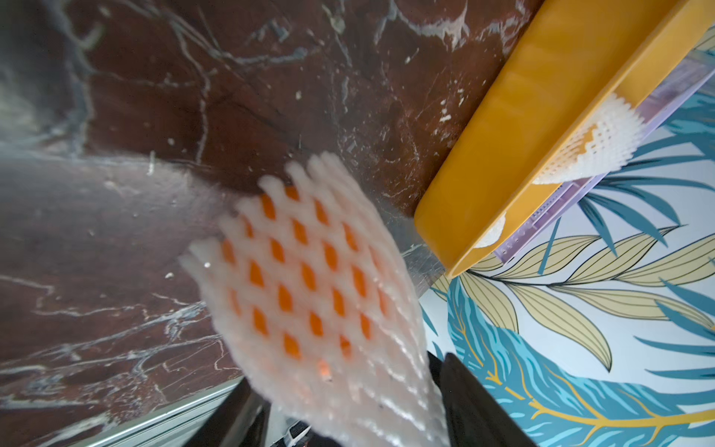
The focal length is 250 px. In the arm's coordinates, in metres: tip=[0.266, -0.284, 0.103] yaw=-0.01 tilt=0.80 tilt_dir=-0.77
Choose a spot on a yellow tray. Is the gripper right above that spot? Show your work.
Yellow tray: at (592, 48)
Where the gripper would land: (261, 211)
Offset right in the image ≈ 0.181 m
Offset up in the image ≈ 0.044 m
Image right, in the arm's axes = (cos(yaw), sin(yaw)) = (cos(-0.01), sin(-0.01)) = (1.000, -0.010)
Image up, in the arm's axes = (-sin(yaw), cos(yaw)) = (0.010, 1.000)
Move = offset right × image right + offset up × image up = 0.181 × (1.000, -0.010) + 0.044 × (0.010, 1.000) = (0.181, 0.042) m
Target = tip + move = (0.266, -0.284) + (0.181, 0.042) = (0.447, -0.242) m
Distance to move = √(0.181² + 0.042²) = 0.186 m
Lined up (within 0.02 m)? 0.186 ≥ 0.02, so no
